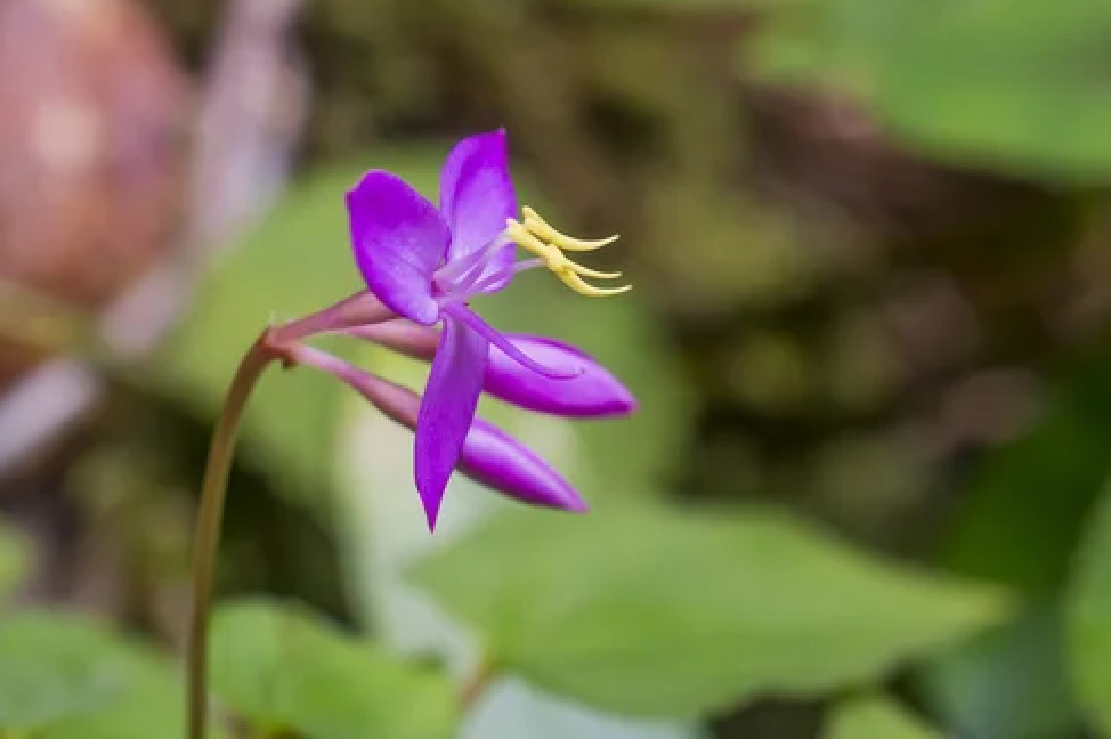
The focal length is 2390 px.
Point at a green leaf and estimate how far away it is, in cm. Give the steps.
Pixel: (692, 607)
Edges: (414, 575), (993, 621)
Size in the image = sqrt((993 - 414)**2 + (621 - 575)**2) = 581 px
Actual size ~ 5.1 cm
Depth = focal length * actual size / size in the image = 2390 * 5.1 / 581 = 21.0 cm
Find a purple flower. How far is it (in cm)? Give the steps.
Pixel: (443, 290)
Edges: (434, 528), (448, 158)
Size in the image = sqrt((448 - 434)**2 + (528 - 158)**2) = 370 px
Actual size ~ 2.3 cm
Depth = focal length * actual size / size in the image = 2390 * 2.3 / 370 = 14.9 cm
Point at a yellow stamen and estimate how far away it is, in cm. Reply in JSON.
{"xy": [557, 256], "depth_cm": 14.9}
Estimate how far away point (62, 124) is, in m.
0.304
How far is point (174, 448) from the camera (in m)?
0.285
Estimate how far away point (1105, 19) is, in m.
0.289
